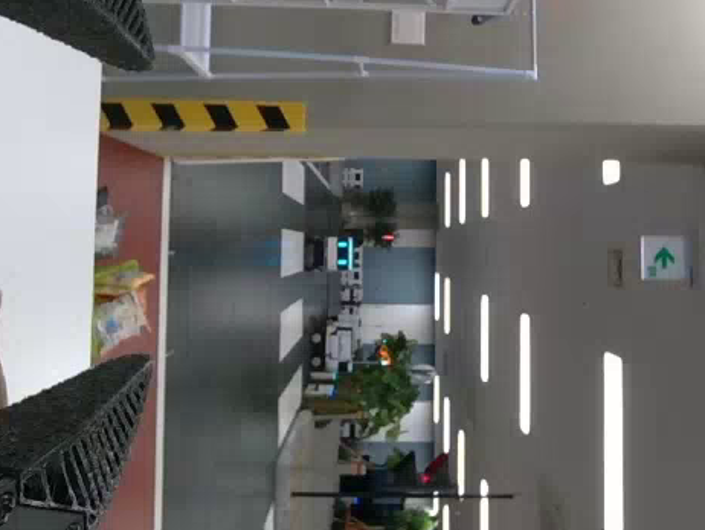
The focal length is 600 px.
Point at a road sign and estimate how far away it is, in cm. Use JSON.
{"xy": [664, 254], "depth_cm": 303.9}
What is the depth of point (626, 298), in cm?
389.3
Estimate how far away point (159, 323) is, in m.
2.915
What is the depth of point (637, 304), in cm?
373.5
